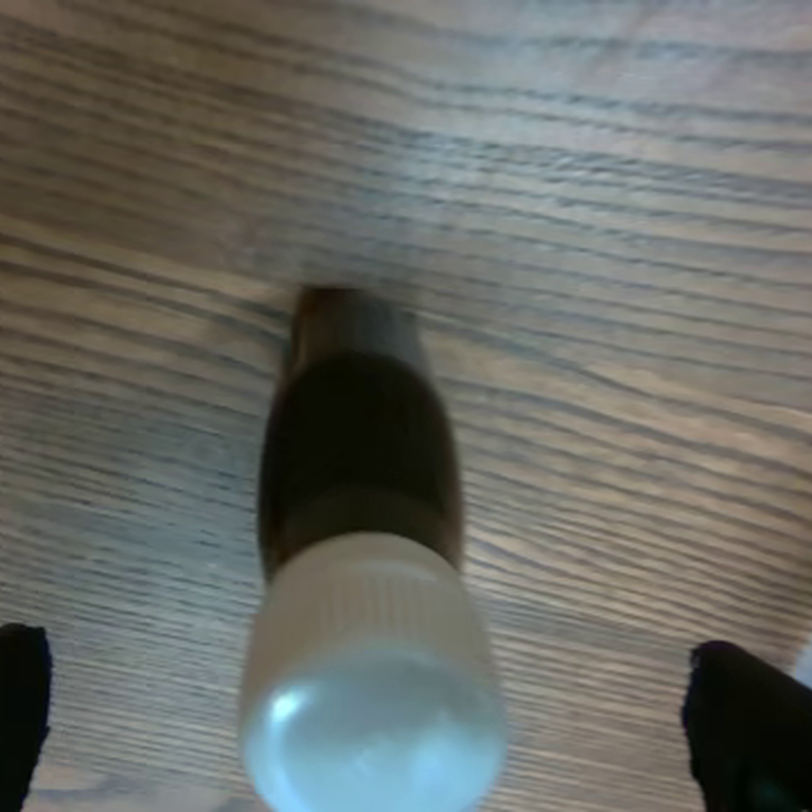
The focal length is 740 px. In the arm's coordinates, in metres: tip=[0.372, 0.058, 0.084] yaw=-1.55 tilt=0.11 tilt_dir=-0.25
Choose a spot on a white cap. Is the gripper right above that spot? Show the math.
White cap: at (375, 729)
Where the gripper would land: (358, 667)
Error right in the image ≈ 0.002 m
Error up in the image ≈ 0.007 m (as if seen from straight overhead; perspective puts the point's pixel below the landing spot)
Image right, in the arm's axes = (cos(yaw), sin(yaw)) = (cos(-1.55), sin(-1.55)) = (0.021, -1.000)
Image up, in the arm's axes = (-sin(yaw), cos(yaw)) = (1.000, 0.021)
Move = error right × image right + error up × image up = 0.002 × (0.021, -1.000) + 0.007 × (1.000, 0.021) = (0.007, -0.002) m
New position = tip + move = (0.372, 0.058) + (0.007, -0.002) = (0.379, 0.056) m
Length of the move = √(0.007² + (-0.002)²) = 0.007 m
Lined up (within 0.02 m)? 0.007 < 0.02, so yes
